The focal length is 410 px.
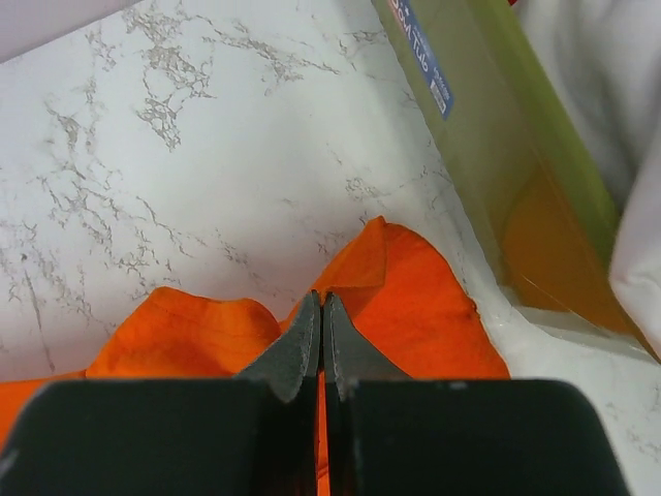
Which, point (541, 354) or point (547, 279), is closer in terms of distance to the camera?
point (547, 279)

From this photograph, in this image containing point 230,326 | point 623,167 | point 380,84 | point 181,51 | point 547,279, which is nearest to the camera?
point 623,167

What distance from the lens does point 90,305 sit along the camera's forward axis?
0.315 meters

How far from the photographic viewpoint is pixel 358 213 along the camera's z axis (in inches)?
11.81

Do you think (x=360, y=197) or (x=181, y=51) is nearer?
(x=360, y=197)

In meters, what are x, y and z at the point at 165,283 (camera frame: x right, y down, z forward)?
(-0.126, 0.027, 0.311)

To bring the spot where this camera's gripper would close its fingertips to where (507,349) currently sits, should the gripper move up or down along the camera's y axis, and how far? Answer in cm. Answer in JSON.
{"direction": "down", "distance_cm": 4.9}

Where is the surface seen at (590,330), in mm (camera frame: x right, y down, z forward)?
(113, 35, 172)

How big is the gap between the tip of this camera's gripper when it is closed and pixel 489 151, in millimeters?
106

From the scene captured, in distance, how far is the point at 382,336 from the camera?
0.890 ft

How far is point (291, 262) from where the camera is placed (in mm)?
301

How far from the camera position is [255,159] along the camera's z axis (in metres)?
0.314

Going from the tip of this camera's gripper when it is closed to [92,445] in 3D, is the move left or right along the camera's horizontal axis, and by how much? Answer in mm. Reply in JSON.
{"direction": "left", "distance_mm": 16}

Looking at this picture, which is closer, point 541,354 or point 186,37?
point 541,354

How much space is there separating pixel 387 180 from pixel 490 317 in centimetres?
12.2

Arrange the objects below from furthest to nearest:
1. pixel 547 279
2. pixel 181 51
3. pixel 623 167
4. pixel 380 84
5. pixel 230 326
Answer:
1. pixel 181 51
2. pixel 380 84
3. pixel 230 326
4. pixel 547 279
5. pixel 623 167

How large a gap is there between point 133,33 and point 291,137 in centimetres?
17.1

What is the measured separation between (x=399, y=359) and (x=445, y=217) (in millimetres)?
106

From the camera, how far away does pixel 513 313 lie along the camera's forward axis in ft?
0.917

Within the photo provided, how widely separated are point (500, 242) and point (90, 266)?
0.302 metres

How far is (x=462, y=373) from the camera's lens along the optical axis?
262 millimetres

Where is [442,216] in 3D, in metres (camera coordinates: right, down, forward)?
(0.083, -0.024, 0.293)

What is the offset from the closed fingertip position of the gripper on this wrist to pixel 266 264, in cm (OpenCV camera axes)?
(-4.4, -1.0, 15.4)

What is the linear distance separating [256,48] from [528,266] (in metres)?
0.265

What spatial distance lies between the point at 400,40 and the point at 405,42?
0.039 ft

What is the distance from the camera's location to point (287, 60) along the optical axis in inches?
12.65

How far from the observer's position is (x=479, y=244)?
0.287 m
